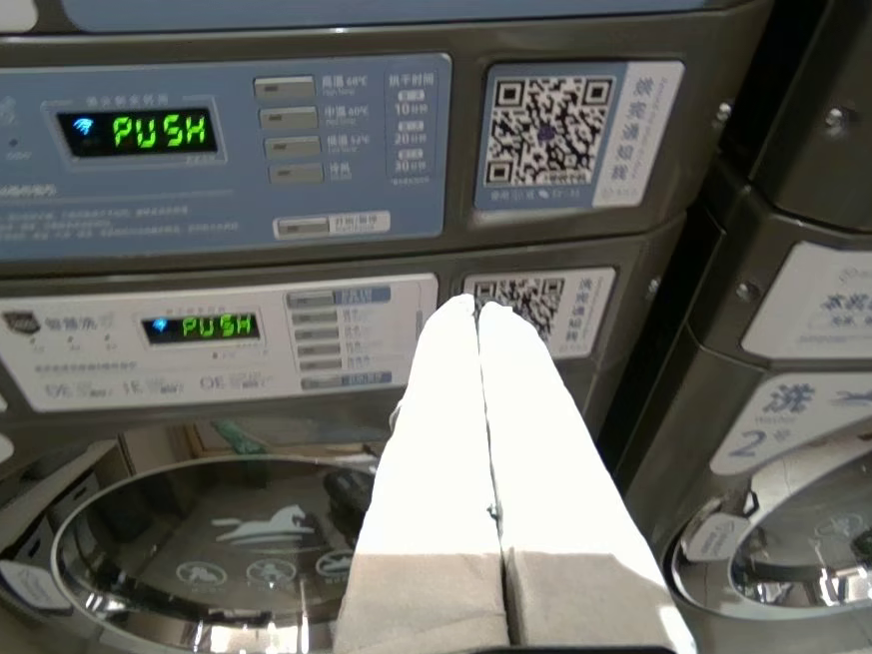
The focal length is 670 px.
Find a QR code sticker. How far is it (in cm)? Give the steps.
Pixel: (550, 111)
Endpoints: (490, 131), (603, 131)
Size in the image = 603 - 490 = 113 px
True size: about 6.1 cm
Distance = focal length * true size / size in the image = 670 * 6.1 / 113 = 36.2 cm
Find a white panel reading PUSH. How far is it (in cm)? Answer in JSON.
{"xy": [311, 337], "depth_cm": 43.4}
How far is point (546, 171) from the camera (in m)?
0.366
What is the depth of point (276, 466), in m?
0.592
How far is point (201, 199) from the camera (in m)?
0.344
